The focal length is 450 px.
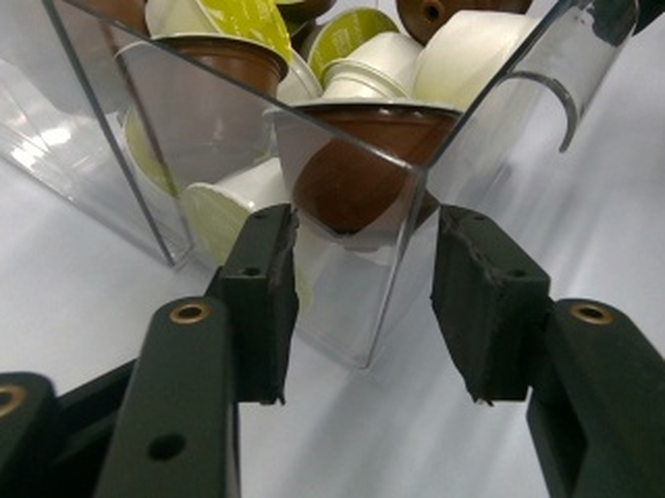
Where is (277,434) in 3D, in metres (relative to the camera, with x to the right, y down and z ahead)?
(-0.018, 0.061, 0.148)

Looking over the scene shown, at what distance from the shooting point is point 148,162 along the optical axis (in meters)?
0.14

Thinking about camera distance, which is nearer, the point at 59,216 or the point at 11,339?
the point at 11,339

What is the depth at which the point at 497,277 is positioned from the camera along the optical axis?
0.245 feet

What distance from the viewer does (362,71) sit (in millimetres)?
165

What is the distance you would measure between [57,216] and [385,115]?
0.527 feet

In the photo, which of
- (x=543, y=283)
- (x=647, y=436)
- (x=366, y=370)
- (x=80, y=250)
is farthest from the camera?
(x=80, y=250)

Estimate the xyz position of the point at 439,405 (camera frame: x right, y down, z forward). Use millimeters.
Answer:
(37, 54, 154)

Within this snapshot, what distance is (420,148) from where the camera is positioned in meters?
0.11

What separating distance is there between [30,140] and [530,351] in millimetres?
246

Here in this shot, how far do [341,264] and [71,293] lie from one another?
12.5cm

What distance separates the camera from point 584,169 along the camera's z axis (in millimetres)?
225

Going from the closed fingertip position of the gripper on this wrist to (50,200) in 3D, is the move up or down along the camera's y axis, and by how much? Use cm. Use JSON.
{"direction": "up", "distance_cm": 2.4}

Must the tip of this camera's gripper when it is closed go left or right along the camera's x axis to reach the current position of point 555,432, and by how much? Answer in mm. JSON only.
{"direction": "right", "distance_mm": 24}

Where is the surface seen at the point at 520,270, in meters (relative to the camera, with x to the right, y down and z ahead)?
(0.032, 0.004, 0.076)

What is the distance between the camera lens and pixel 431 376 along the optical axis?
0.527 feet

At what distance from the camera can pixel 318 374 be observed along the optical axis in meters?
0.16

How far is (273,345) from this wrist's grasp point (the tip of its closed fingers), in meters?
0.04

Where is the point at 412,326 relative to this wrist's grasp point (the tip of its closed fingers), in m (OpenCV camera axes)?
(0.020, 0.028, 0.060)

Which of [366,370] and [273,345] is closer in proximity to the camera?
[273,345]

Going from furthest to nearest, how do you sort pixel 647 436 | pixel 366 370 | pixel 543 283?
pixel 366 370 → pixel 543 283 → pixel 647 436

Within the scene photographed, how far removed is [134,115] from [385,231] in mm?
79

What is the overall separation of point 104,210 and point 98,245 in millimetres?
17

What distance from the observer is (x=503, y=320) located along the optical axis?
75mm

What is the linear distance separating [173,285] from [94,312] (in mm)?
30

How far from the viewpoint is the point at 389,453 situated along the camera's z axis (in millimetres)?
145

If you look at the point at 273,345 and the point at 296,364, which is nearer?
the point at 273,345
